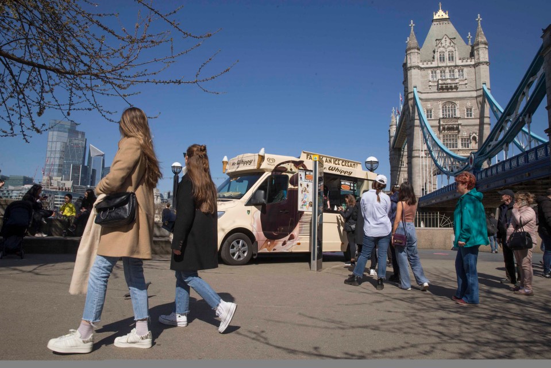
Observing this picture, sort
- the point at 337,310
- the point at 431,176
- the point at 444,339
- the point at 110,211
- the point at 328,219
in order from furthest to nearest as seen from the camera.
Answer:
the point at 431,176, the point at 328,219, the point at 337,310, the point at 444,339, the point at 110,211

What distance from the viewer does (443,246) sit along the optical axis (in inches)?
704

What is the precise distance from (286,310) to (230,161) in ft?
19.8

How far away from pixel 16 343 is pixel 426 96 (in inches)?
3328

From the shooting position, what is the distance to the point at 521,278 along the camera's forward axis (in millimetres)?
6520

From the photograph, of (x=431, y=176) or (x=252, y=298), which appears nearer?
(x=252, y=298)

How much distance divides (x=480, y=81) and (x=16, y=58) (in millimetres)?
84310

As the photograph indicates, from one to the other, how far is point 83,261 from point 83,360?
752mm

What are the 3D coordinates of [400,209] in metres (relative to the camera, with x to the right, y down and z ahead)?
(2.01, 0.40, 6.63)

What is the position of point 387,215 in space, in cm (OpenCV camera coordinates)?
(179, 51, 656)

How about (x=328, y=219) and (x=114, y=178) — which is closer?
(x=114, y=178)

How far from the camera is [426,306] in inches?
207

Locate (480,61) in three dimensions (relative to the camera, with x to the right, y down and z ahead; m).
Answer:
(38.02, -22.80, 76.44)

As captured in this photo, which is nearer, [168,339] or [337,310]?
[168,339]

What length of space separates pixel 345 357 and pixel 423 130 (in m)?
70.9

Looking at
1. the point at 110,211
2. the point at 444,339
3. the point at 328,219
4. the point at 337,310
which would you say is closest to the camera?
the point at 110,211

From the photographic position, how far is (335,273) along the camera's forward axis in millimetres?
7996

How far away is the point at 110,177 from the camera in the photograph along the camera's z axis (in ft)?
10.5

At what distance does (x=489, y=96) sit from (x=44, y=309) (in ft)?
204

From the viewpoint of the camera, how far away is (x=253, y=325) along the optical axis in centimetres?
412

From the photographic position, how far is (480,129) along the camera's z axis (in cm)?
7650

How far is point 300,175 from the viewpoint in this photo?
352 inches

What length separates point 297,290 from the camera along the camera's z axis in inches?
239
